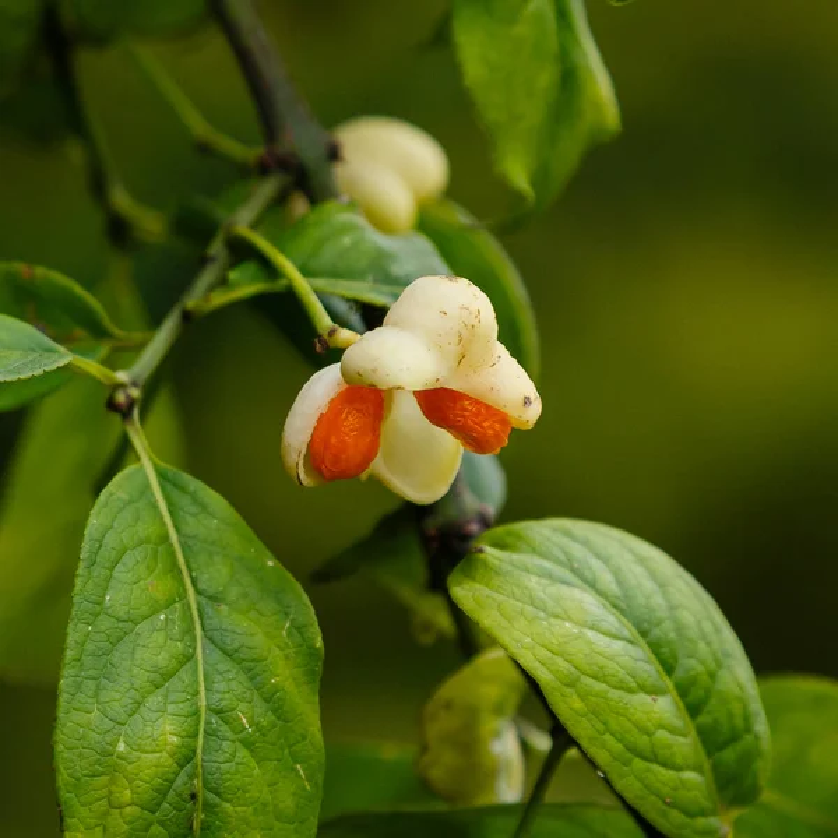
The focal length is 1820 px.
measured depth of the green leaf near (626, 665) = 10.6 cm.
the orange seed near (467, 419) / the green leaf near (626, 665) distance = 1.8 cm.
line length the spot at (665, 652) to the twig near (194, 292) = 3.8 cm.
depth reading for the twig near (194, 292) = 11.7 cm.
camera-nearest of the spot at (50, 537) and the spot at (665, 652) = The spot at (665, 652).
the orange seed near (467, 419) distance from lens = 10.2 cm.
